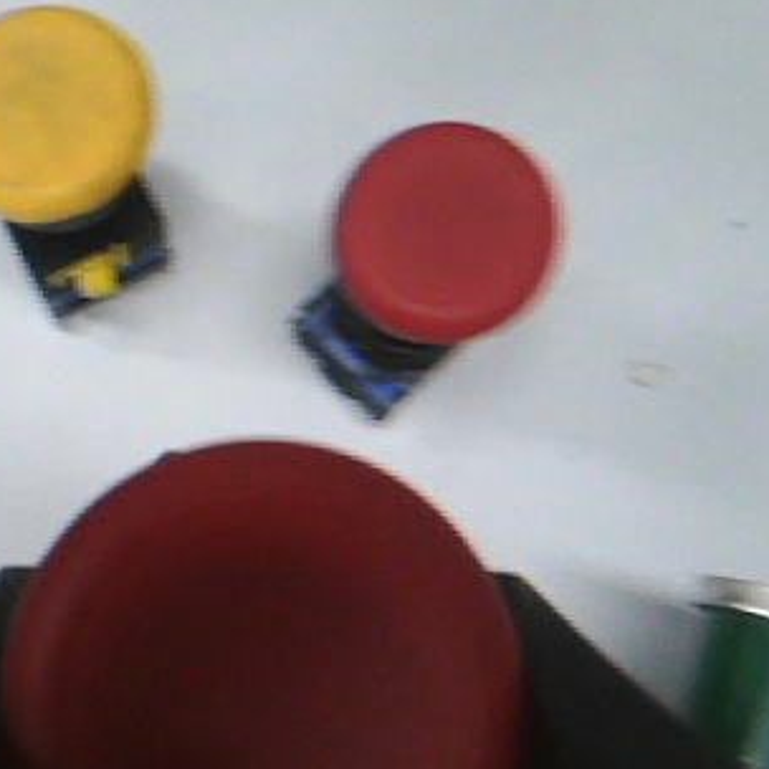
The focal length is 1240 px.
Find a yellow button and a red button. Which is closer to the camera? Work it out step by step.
Yellow button: at (44, 89), depth ≈ 20.8 cm
Red button: at (264, 658), depth ≈ 9.4 cm
Depths: 9.4 < 20.8
Closer to the camera: red button
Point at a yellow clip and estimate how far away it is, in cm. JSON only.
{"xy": [94, 274], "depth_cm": 24.2}
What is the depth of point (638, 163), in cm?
28.4
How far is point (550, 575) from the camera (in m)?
0.264
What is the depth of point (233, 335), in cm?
27.6
